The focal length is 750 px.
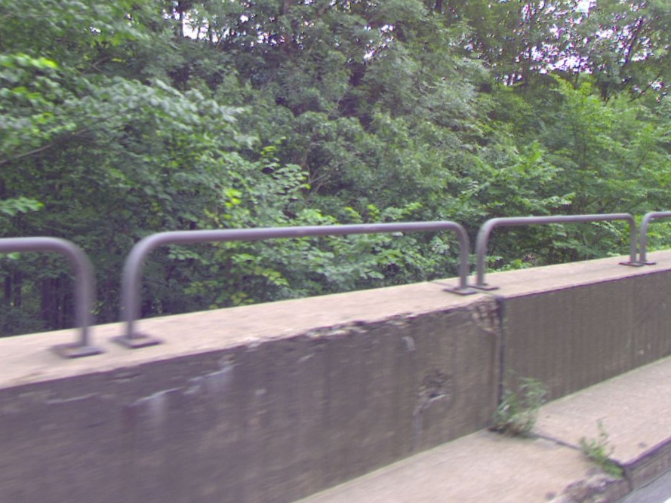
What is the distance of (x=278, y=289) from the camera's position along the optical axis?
396 inches

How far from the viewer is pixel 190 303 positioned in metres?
14.4

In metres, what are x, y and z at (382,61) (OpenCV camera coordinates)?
(1.13, -4.67, 19.22)

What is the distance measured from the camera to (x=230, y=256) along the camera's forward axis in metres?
10.0

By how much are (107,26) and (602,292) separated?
28.4 ft

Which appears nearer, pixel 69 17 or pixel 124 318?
pixel 69 17

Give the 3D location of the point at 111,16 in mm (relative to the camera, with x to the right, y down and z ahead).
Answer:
(-3340, -3358, 10602)

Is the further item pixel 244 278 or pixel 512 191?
pixel 512 191

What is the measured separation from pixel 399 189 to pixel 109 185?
5084 mm

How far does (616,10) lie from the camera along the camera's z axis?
3039 cm

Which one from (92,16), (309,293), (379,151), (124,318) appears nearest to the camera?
(92,16)

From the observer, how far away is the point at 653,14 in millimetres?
28599

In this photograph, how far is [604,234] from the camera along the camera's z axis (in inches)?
1004

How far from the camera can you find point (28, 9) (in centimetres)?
925

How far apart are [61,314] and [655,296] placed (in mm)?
22964

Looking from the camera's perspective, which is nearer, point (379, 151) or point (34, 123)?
point (34, 123)

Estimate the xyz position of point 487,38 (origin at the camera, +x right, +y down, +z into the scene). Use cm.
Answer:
(574, -796, 2981)

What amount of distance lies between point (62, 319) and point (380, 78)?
16655mm

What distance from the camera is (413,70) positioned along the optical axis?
19621 millimetres

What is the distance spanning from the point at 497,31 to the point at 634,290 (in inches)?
1029

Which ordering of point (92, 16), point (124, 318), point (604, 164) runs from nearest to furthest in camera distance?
point (92, 16) → point (124, 318) → point (604, 164)

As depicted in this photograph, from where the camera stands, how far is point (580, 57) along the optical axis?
1312 inches

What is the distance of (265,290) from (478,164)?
23.8 feet
